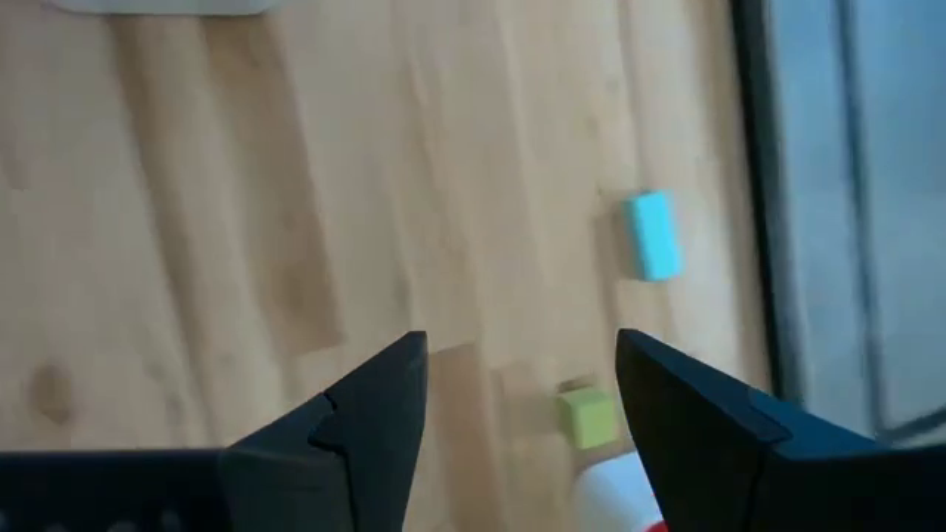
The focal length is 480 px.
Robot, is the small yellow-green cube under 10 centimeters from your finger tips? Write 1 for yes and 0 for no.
0

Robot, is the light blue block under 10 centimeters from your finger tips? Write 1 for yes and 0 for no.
0

